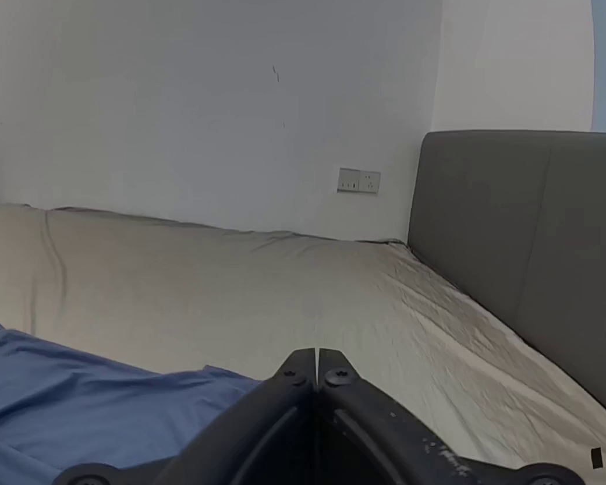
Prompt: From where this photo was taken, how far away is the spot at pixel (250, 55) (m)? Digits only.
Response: 1.154

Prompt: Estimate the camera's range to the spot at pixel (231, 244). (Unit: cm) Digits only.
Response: 115.7

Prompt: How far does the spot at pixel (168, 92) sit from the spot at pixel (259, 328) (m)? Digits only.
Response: 1.021

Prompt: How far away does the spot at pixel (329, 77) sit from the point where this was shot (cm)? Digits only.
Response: 120.3

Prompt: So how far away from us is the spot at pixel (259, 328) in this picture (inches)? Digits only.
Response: 26.8

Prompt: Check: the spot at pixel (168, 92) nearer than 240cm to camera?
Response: Yes.

